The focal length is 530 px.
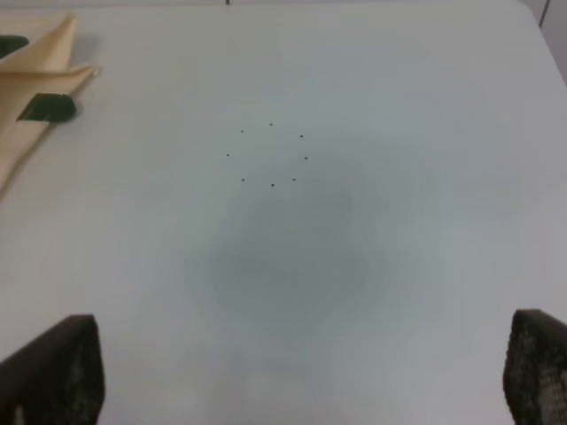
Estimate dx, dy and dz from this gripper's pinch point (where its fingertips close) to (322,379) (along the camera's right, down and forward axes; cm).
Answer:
(2.4, 8.3, 25.2)

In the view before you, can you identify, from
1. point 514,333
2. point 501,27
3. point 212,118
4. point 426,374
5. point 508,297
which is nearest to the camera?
point 514,333

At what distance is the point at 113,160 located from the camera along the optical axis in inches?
20.60

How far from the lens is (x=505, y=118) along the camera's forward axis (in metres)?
0.529

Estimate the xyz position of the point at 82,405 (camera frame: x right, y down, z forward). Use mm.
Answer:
(-40, 38, 110)

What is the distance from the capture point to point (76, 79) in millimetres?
604

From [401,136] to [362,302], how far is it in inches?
7.50

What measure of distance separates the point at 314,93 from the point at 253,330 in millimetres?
282

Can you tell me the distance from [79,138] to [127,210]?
118 mm

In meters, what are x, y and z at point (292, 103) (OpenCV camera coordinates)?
(0.012, -0.119, 0.562)

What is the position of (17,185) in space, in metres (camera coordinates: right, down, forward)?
(-0.249, -0.029, 0.509)

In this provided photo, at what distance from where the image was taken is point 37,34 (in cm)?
66.1

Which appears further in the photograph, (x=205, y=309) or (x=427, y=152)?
(x=427, y=152)

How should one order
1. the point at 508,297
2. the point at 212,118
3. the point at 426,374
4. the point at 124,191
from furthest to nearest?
the point at 212,118, the point at 124,191, the point at 508,297, the point at 426,374

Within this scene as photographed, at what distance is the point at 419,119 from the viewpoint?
0.535 m

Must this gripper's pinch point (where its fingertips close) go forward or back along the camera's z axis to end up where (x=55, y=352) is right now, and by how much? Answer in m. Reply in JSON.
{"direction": "back", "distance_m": 0.021}

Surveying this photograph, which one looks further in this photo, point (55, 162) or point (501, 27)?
point (501, 27)

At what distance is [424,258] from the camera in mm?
431

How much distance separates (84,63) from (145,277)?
1.053 feet

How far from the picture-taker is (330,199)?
1.562 feet

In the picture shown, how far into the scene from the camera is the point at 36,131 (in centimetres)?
55.2

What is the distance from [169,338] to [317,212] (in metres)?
0.164

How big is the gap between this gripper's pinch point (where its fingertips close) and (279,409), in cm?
26.0

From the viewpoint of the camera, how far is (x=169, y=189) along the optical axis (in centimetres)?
49.5

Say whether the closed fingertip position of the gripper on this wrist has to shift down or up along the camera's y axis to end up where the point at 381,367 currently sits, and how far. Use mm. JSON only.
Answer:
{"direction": "down", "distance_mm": 76}

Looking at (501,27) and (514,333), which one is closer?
(514,333)

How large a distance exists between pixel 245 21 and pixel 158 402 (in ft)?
1.551
